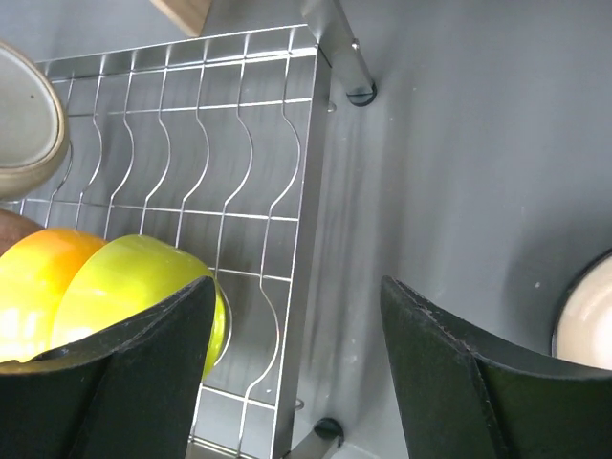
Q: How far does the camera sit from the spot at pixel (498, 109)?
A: The depth is 257mm.
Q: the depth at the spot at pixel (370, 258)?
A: Roughly 276mm from the viewpoint.
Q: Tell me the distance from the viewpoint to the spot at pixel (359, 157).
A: The camera is 290mm from the spot at pixel (359, 157).
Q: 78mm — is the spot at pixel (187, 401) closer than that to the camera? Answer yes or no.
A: no
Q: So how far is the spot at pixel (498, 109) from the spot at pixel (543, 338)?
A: Estimated: 154mm.
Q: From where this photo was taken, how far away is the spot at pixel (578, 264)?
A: The spot at pixel (578, 264) sits about 229mm away.
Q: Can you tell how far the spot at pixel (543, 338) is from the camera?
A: Roughly 230mm from the viewpoint.
